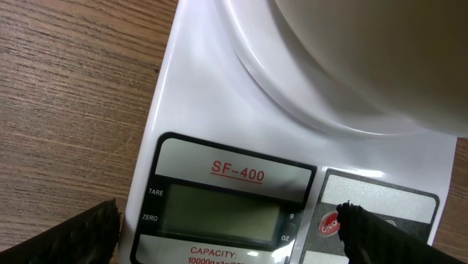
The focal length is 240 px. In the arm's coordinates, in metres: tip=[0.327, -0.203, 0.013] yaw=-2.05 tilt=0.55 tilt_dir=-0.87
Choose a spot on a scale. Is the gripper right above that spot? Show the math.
Scale: at (254, 158)
Where the gripper would land: (230, 214)
Gap right in the image ≈ 0.009 m
Gap up in the image ≈ 0.023 m
Image right, in the arm's axes = (cos(yaw), sin(yaw)) = (cos(-2.05), sin(-2.05)) = (-0.461, -0.887)
Image up, in the arm's axes = (-sin(yaw), cos(yaw)) = (0.887, -0.461)
Move = gap right × image right + gap up × image up = 0.009 × (-0.461, -0.887) + 0.023 × (0.887, -0.461) = (0.016, -0.019) m
Target = tip + move = (0.327, -0.203) + (0.016, -0.019) = (0.343, -0.222) m
Length of the move = √(0.016² + (-0.019)²) = 0.025 m
Lined up (within 0.02 m)? 0.025 ≥ 0.02, so no
